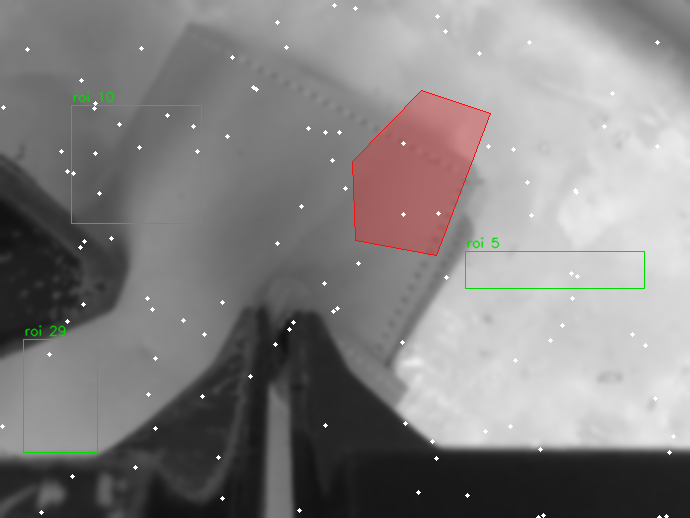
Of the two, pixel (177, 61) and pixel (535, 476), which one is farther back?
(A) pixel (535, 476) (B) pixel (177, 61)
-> B
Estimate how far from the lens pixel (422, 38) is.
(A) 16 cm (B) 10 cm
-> A
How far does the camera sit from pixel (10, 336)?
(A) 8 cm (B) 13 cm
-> B
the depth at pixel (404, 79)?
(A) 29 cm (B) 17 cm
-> B
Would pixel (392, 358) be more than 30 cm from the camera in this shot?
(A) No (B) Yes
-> A
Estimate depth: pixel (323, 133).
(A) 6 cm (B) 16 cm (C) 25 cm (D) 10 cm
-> B
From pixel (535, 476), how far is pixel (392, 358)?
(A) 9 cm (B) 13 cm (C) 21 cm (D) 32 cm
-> B
